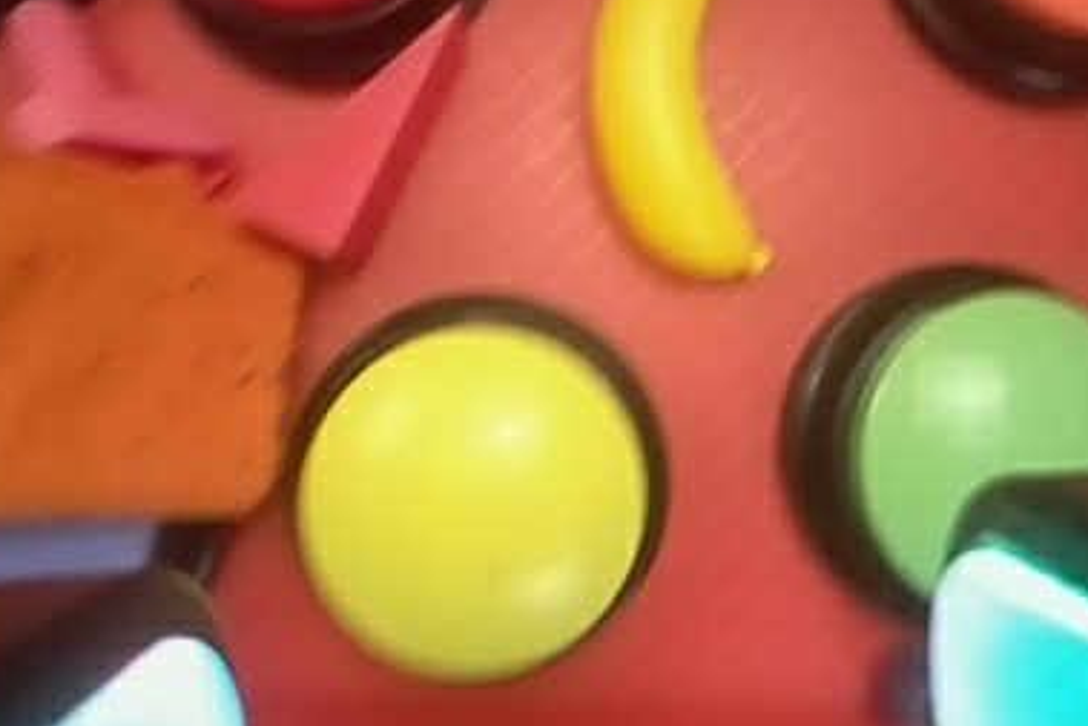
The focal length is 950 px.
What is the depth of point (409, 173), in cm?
23.0
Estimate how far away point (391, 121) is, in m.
0.203
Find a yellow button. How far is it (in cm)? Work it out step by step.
Position in the image: (472, 474)
Edges: (345, 629), (600, 373)
Apparent size = √((600 - 345)² + (629 - 373)²) = 361 px
Real size ≈ 7.5 cm
Depth = focal length · real size / apparent size = 950 · 7.5 / 361 = 19.7 cm
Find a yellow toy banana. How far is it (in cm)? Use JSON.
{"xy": [664, 173], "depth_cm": 21.4}
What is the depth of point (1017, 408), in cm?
20.4
